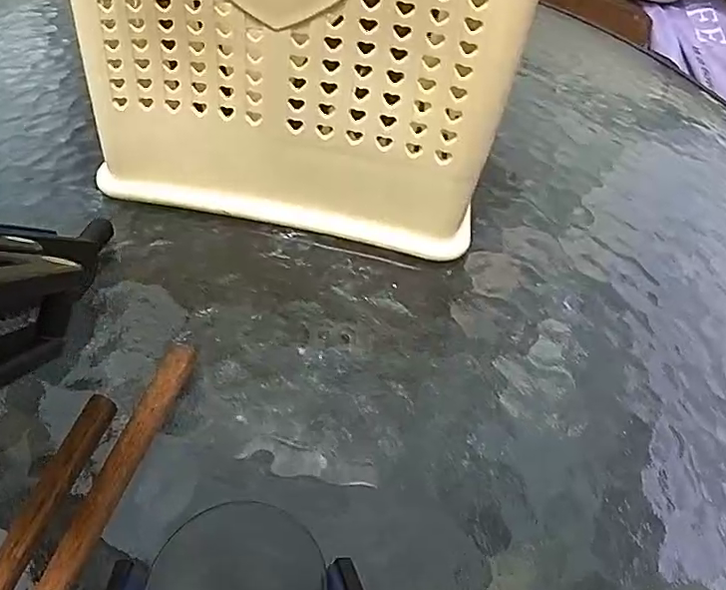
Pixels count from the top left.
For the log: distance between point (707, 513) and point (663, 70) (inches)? Around 16.8 inches.
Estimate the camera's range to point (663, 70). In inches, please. Around 18.1 inches.
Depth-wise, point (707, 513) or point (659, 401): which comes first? Point (707, 513).
